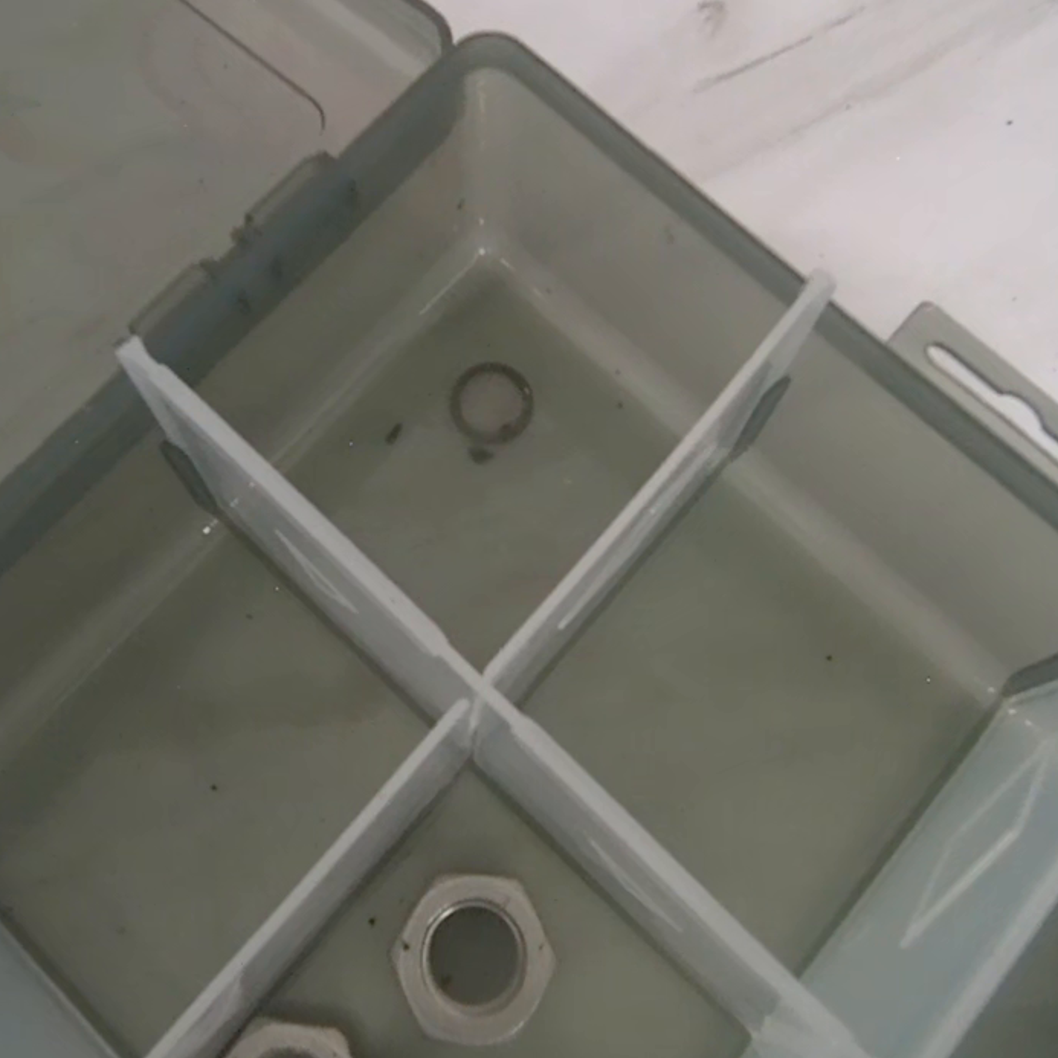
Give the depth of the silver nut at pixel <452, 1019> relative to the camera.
6.5 inches
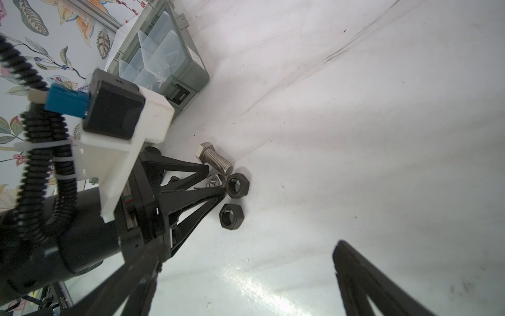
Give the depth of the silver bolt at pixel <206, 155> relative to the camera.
8.6 inches
